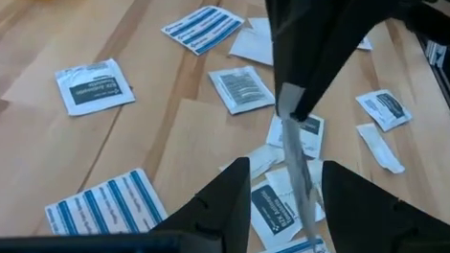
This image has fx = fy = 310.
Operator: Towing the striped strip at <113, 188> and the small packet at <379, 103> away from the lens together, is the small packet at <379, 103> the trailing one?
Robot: No
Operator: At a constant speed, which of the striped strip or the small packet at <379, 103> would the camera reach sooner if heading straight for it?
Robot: The striped strip
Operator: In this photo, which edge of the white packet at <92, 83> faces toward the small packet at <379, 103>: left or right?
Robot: Right
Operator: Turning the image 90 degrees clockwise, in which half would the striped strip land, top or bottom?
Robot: Top
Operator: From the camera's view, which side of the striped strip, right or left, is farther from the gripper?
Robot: Left
